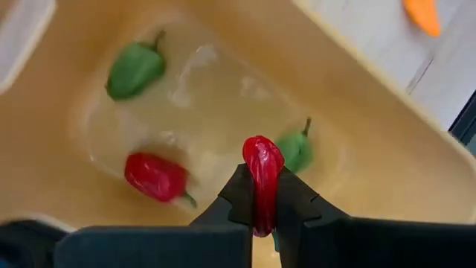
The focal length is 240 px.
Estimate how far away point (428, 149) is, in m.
0.112
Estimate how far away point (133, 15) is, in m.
0.143
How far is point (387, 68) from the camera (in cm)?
17.3
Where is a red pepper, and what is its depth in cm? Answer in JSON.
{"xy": [263, 158], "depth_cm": 9.1}
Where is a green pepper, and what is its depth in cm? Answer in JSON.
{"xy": [137, 68], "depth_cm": 14.4}
